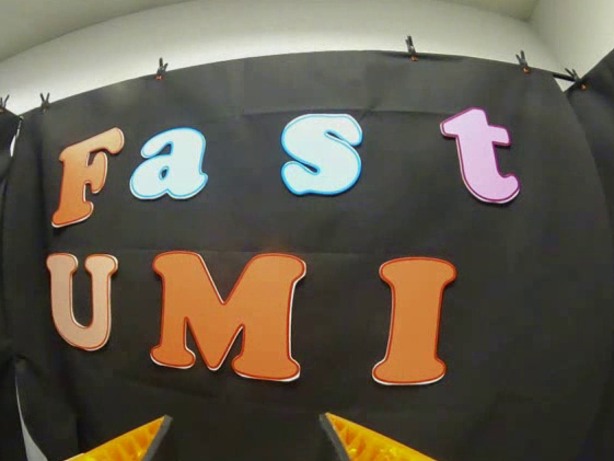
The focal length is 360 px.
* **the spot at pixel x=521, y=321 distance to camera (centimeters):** 65.0
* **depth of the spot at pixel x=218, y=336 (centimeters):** 71.2
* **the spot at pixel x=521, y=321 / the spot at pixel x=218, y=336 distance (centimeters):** 68.5
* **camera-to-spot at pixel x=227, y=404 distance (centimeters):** 67.5
